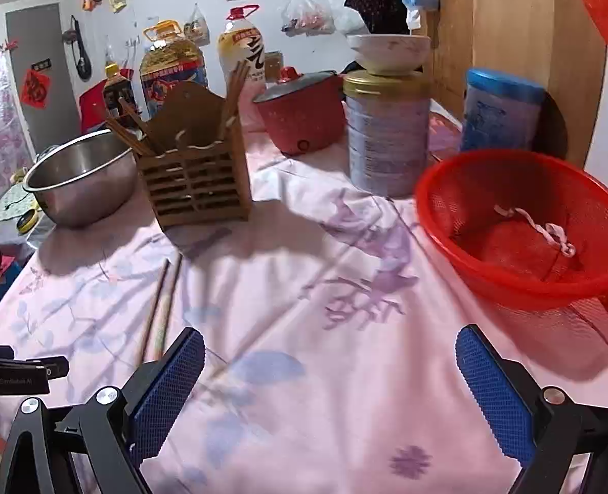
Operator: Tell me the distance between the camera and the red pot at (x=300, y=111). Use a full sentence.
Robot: Relative to the camera, the red pot at (x=300, y=111) sits at a depth of 51.4 cm.
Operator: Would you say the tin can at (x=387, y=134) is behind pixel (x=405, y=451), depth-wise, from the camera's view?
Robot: yes
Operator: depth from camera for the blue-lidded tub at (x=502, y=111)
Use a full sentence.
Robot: The camera is separated from the blue-lidded tub at (x=502, y=111) by 35.2 cm.
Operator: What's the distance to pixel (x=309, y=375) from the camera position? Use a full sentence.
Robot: The range from the camera to pixel (x=309, y=375) is 24.9 cm.
